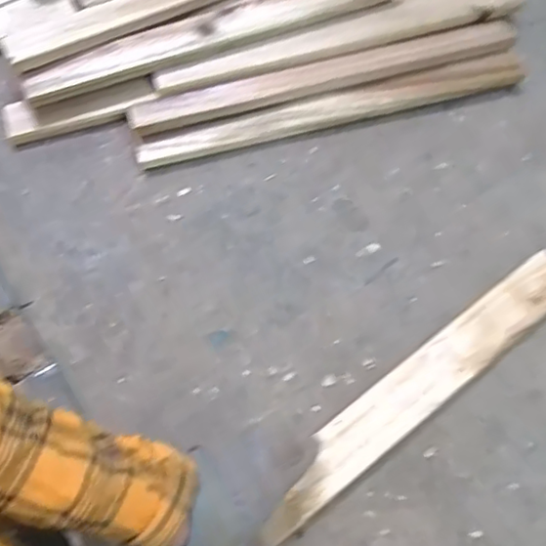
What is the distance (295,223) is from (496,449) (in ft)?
0.956

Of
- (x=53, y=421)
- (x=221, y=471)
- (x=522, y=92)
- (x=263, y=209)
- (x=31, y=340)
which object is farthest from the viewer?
(x=522, y=92)

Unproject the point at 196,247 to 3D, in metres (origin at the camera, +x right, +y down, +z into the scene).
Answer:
(-0.080, -0.027, 0.625)

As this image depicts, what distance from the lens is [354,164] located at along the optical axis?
670mm

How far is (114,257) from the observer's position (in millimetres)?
617

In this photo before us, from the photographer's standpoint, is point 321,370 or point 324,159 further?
point 324,159

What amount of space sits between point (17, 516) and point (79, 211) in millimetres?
339

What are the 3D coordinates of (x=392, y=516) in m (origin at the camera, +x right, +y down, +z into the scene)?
(0.106, 0.218, 0.565)

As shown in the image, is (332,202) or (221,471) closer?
(221,471)

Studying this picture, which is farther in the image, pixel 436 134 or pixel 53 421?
pixel 436 134

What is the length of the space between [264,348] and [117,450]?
8.32 inches

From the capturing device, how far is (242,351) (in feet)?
1.967

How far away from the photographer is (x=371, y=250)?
0.644 m

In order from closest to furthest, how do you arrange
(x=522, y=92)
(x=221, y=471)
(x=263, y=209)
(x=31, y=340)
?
(x=221, y=471)
(x=31, y=340)
(x=263, y=209)
(x=522, y=92)

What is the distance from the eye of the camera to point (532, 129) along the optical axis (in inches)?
28.16

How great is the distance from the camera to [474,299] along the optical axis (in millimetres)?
634

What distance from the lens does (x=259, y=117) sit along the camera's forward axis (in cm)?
66.8

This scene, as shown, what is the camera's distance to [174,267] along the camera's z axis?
618mm

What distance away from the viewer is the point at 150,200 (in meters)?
0.642

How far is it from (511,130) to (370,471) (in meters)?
0.418

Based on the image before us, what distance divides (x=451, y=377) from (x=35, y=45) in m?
0.553

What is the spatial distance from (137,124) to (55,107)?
0.097 metres

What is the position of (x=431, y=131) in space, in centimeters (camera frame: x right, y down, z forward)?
(18.1, -16.4, 69.8)
